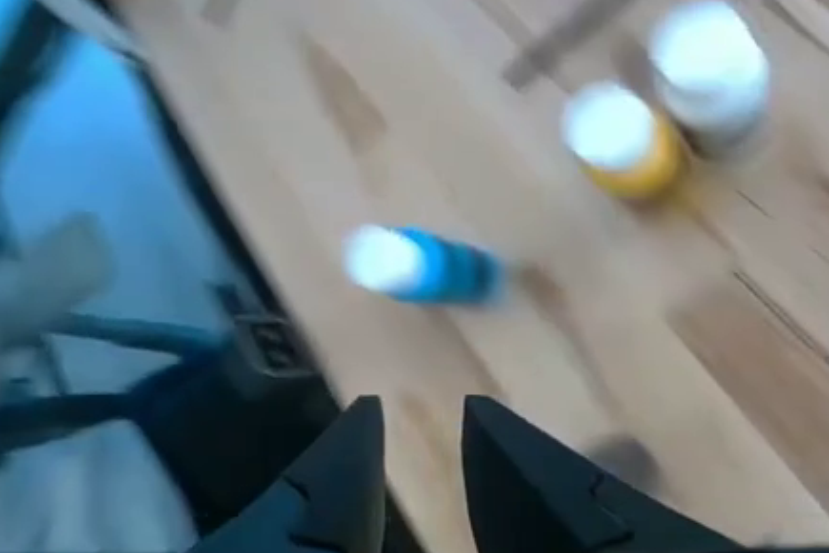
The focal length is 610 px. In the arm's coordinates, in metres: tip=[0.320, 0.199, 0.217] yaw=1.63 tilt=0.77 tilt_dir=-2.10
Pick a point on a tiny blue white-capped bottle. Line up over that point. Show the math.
Tiny blue white-capped bottle: pixel (412, 266)
Spot straight below the gripper: (693, 369)
Error right in the image ~ -0.092 m
Error up in the image ~ 0.047 m
Image right, in the arm's axes = (cos(yaw), sin(yaw)) = (cos(1.63), sin(1.63)) = (-0.059, 0.998)
Image up, in the arm's axes = (-sin(yaw), cos(yaw)) = (-0.998, -0.059)
Move = error right * image right + error up * image up = -0.092 * (-0.059, 0.998) + 0.047 * (-0.998, -0.059) = (-0.041, -0.095) m
Target = tip + move = (0.320, 0.199) + (-0.041, -0.095) = (0.279, 0.104) m
Distance to move = sqrt((-0.041)**2 + (-0.095)**2) = 0.103 m
Lined up before the move (within 0.02 m)? 0.103 >= 0.02, so no
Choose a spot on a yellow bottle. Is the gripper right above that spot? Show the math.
Yellow bottle: pixel (624, 142)
Spot straight below the gripper: (693, 369)
Error right in the image ~ -0.001 m
Error up in the image ~ 0.082 m
Image right, in the arm's axes = (cos(yaw), sin(yaw)) = (cos(1.63), sin(1.63)) = (-0.059, 0.998)
Image up, in the arm's axes = (-sin(yaw), cos(yaw)) = (-0.998, -0.059)
Move = error right * image right + error up * image up = -0.001 * (-0.059, 0.998) + 0.082 * (-0.998, -0.059) = (-0.082, -0.006) m
Target = tip + move = (0.320, 0.199) + (-0.082, -0.006) = (0.238, 0.193) m
Distance to move = sqrt((-0.082)**2 + (-0.006)**2) = 0.082 m
Lined up (within 0.02 m)? 0.082 >= 0.02, so no
